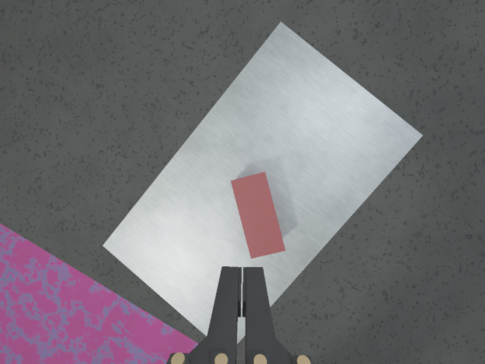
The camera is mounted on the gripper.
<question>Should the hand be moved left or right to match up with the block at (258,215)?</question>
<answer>Right for the block at (258,215).</answer>
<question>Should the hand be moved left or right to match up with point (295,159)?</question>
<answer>Right for point (295,159).</answer>
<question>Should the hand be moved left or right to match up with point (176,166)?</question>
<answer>Left for point (176,166).</answer>
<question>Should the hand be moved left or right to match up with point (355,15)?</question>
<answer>Right for point (355,15).</answer>
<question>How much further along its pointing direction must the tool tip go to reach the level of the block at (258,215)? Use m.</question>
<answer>Around 0.146 meters to go.</answer>
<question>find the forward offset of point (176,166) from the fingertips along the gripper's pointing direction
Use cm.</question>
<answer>22.2 centimeters forward.</answer>
